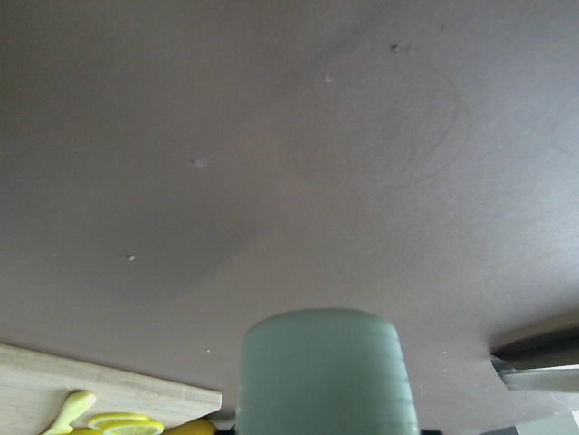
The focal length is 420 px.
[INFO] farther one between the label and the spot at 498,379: Not in frame.
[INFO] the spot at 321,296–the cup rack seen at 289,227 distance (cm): Cup rack not found.
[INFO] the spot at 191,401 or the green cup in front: green cup
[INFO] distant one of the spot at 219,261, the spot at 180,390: spot at 180,390
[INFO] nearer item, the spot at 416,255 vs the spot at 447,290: spot at 416,255
